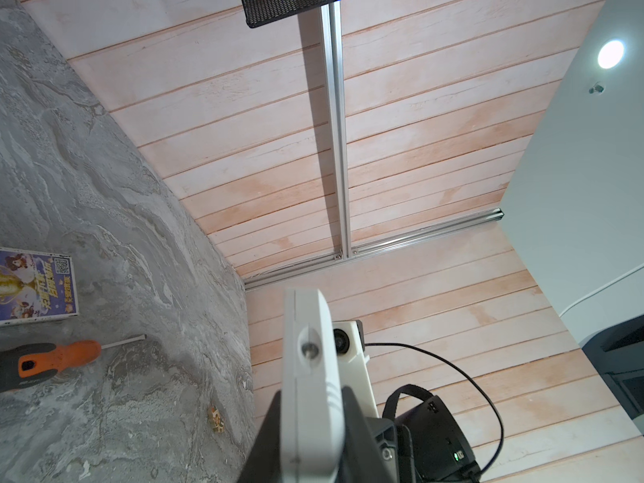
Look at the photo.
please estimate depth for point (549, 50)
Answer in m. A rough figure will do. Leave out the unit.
0.60
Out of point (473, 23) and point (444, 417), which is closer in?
point (444, 417)
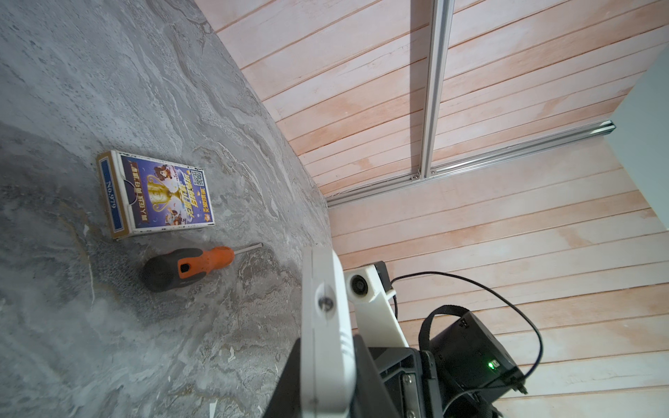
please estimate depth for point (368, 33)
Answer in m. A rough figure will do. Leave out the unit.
0.46
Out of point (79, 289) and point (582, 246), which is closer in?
point (79, 289)
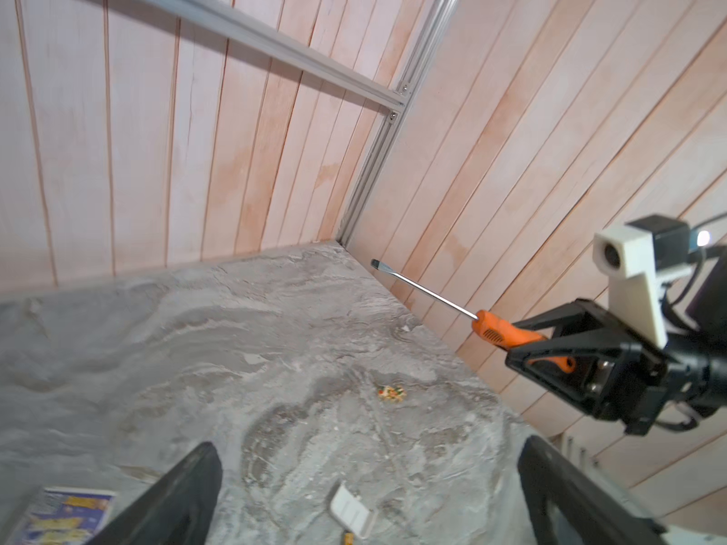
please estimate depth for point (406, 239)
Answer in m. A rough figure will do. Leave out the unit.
0.83
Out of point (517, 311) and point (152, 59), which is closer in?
point (152, 59)
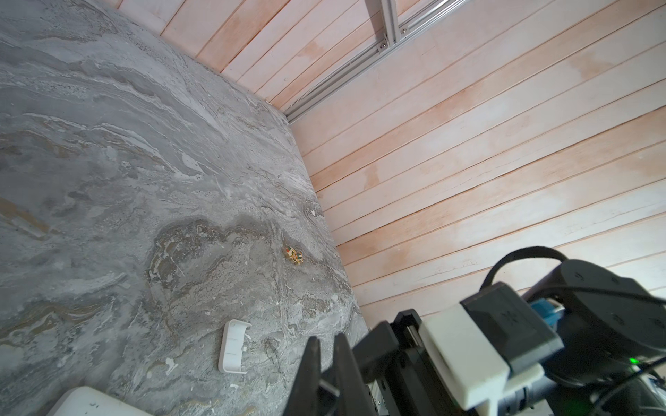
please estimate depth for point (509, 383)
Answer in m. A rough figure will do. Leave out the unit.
0.09
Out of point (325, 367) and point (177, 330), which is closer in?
point (177, 330)
